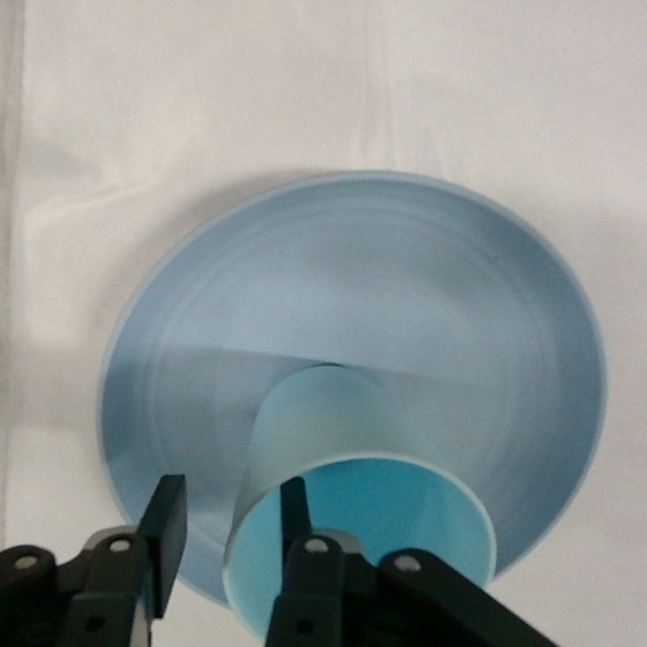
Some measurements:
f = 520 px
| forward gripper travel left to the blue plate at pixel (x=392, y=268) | 47 millimeters |
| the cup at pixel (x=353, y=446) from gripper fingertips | 54 millimeters |
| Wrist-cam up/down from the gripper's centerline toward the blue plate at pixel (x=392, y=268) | up |
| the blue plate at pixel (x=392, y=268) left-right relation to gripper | right |
